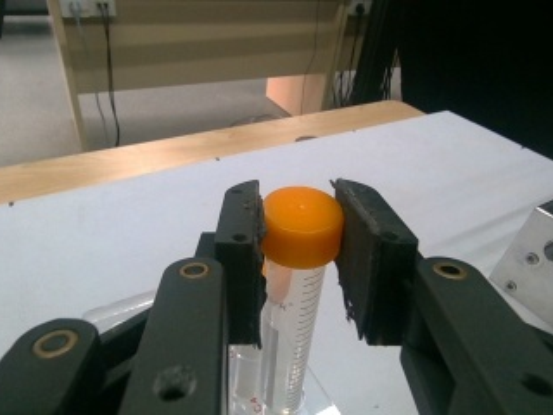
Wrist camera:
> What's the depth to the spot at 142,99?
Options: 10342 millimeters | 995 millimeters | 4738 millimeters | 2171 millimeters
2171 millimeters
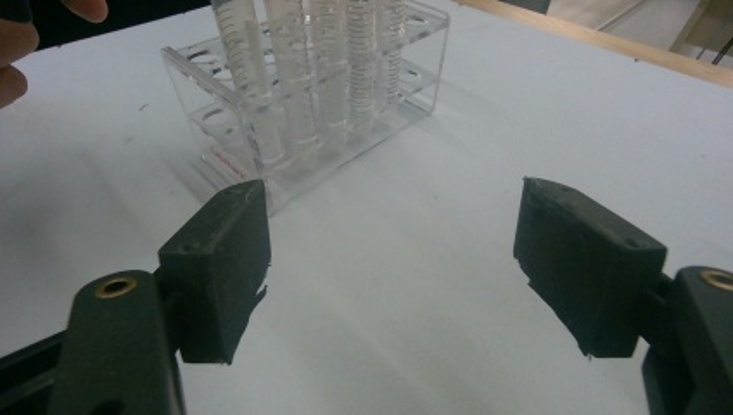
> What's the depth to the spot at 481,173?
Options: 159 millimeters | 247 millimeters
247 millimeters
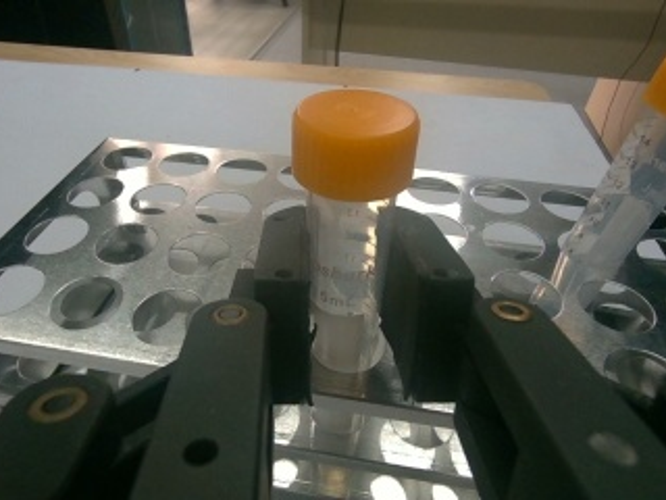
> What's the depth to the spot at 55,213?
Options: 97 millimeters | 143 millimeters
143 millimeters
